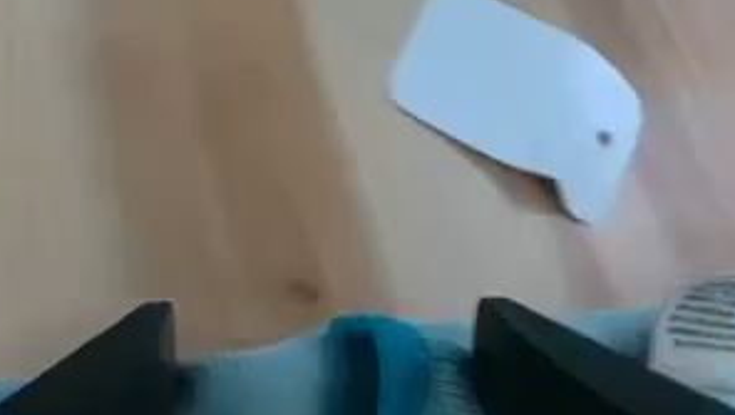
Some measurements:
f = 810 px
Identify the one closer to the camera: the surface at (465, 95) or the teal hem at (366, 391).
The closer one is the teal hem at (366, 391).
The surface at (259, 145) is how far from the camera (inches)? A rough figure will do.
Depth: 5 in.
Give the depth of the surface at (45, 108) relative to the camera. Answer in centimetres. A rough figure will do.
The depth is 11 cm.
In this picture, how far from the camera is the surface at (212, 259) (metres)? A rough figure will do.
Maybe 0.11 m.
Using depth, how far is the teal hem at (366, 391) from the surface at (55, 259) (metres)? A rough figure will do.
It comes to 0.05 m.
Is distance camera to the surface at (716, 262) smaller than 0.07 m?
No
